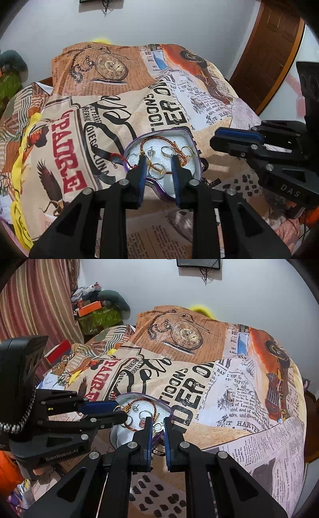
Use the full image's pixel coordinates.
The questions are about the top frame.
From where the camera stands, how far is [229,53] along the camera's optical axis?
4.830 feet

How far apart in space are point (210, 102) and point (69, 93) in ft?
1.25

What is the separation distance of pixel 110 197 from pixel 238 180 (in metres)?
0.16

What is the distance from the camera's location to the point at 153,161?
15.3 centimetres

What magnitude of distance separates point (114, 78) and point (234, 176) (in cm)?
41.8

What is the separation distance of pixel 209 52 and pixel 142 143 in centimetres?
178.9

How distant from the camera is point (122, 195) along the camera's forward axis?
0.07m

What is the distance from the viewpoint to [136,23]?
33.52 inches

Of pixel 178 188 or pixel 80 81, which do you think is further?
pixel 80 81

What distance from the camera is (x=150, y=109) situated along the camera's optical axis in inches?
8.90

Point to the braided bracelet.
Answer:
(159, 139)

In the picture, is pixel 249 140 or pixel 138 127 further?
pixel 138 127

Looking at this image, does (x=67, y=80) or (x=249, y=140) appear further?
(x=67, y=80)

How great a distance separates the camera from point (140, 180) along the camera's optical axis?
0.09 m

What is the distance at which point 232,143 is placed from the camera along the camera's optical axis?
0.342 ft

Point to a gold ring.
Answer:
(157,169)

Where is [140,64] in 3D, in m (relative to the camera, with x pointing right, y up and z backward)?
(-0.086, 0.279, -0.477)

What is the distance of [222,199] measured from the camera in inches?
2.48

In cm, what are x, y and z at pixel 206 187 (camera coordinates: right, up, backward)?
(3.1, -4.0, -7.3)
